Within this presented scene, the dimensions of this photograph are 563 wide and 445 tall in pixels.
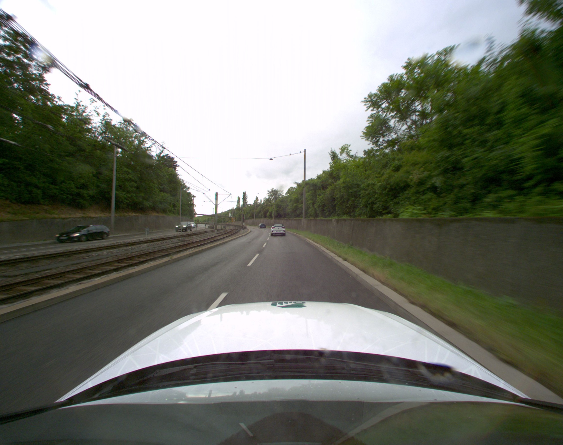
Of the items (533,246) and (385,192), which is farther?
(385,192)

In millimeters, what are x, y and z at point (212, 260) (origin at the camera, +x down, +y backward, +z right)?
(1617, -8798, -3060)

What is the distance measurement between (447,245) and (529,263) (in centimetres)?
151

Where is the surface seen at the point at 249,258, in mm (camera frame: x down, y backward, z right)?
(1577, -8988, -1554)

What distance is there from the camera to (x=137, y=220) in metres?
33.7

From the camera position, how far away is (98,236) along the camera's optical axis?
802 inches

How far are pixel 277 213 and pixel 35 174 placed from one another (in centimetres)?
4959

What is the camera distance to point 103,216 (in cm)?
2605

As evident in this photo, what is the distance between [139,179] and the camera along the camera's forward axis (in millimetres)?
35822

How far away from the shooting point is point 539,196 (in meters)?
4.42

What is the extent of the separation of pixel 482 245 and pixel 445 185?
3.67 meters

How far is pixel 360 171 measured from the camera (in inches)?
658

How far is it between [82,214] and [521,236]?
33.8 meters

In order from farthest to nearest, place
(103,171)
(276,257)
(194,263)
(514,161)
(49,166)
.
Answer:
(103,171) > (49,166) > (276,257) > (194,263) > (514,161)

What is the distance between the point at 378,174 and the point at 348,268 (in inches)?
257

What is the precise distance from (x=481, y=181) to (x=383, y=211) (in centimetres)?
500

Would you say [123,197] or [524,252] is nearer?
[524,252]

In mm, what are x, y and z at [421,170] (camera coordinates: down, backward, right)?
(-1823, -7745, 5005)

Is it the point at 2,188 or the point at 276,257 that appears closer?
the point at 276,257

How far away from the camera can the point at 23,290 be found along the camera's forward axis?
18.4 feet

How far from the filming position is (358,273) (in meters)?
5.57

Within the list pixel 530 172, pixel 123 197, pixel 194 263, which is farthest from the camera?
pixel 123 197

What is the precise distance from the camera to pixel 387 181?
9403 millimetres
